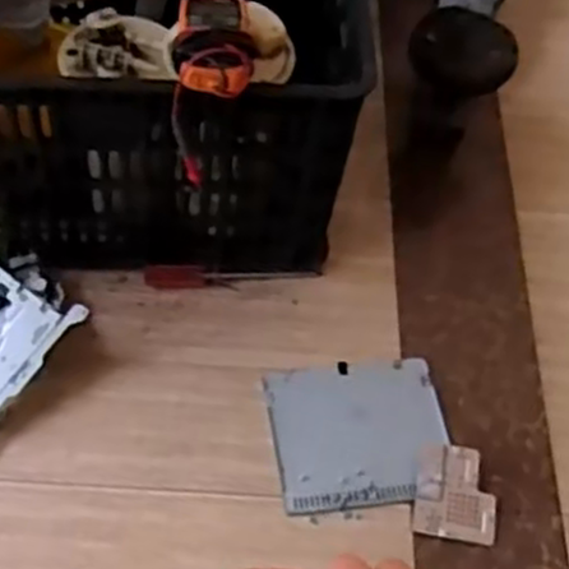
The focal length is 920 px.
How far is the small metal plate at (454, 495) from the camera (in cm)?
91.4
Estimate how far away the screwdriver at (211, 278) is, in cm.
104.2
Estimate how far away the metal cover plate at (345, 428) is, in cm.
95.2
